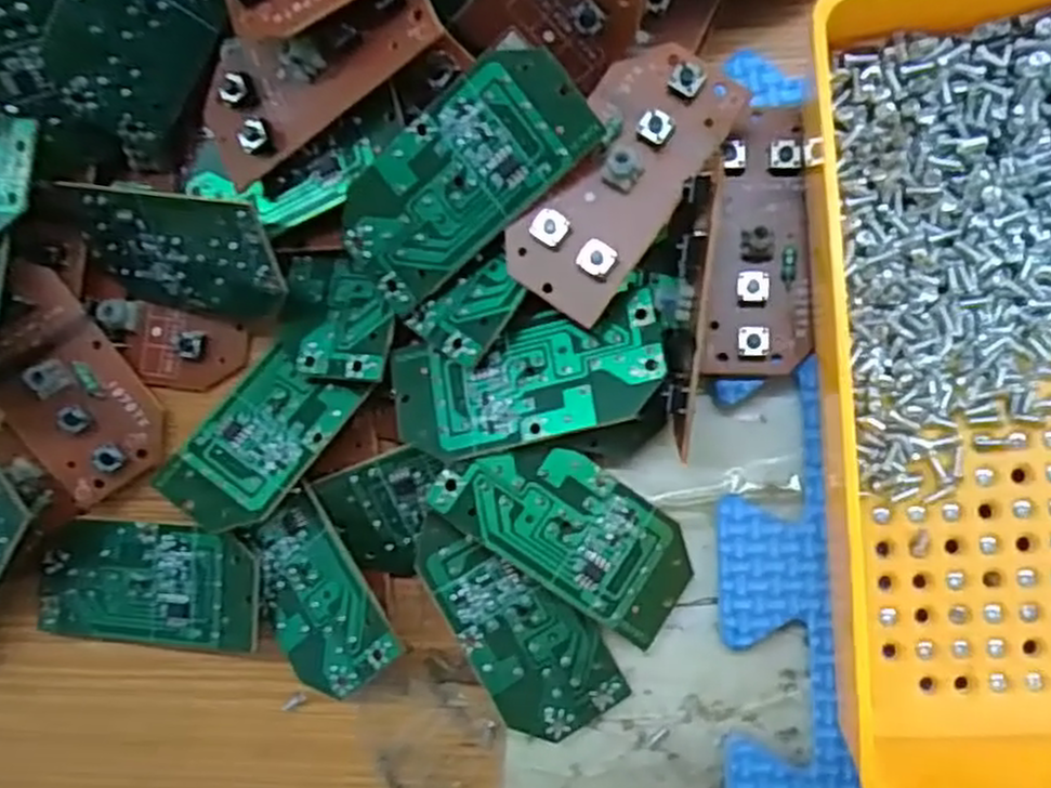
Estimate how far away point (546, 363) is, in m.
0.181
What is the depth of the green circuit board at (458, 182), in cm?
17.9
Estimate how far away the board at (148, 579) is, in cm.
20.3
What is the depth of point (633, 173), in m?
0.173
